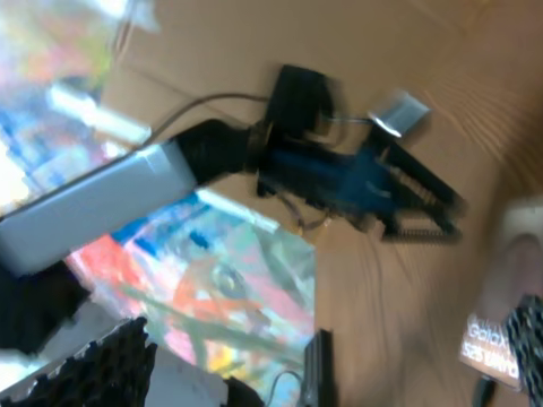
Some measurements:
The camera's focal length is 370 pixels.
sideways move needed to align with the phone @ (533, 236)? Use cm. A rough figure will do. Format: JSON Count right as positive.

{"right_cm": 20}

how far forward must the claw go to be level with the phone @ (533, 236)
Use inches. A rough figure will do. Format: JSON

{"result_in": 9}

